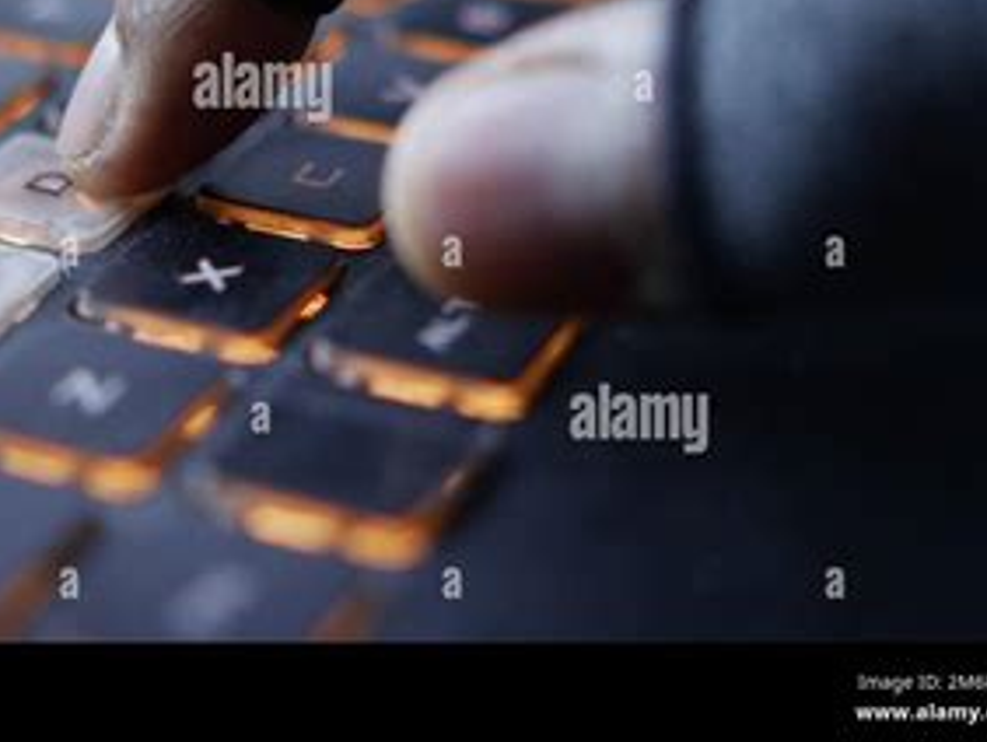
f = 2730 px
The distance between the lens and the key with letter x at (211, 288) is 17.6cm.
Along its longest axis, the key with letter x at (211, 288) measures 1.6cm.
